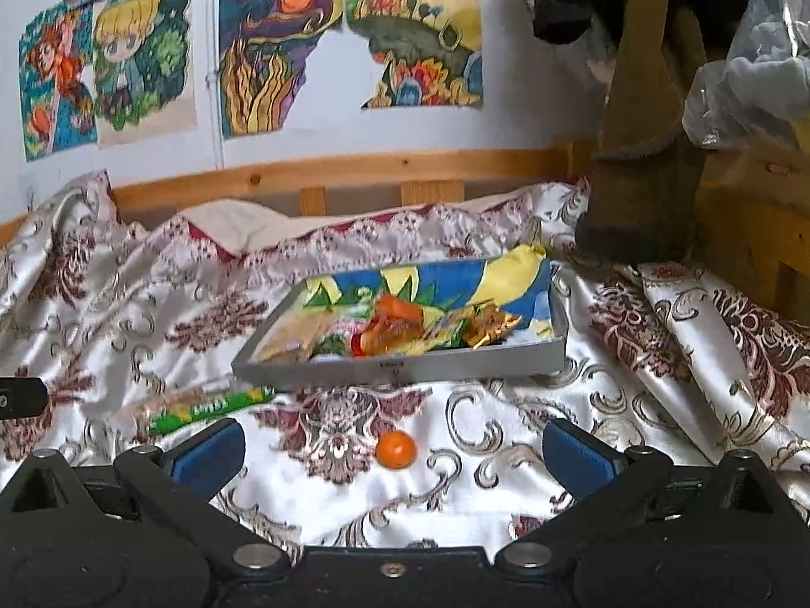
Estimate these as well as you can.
Let me know the depth of the small orange seen at 396,447. [inches] Round it.
15 in
What's the z-distance of the grey tray seen at 544,358 from the camera, in inches? Round it.
17 in
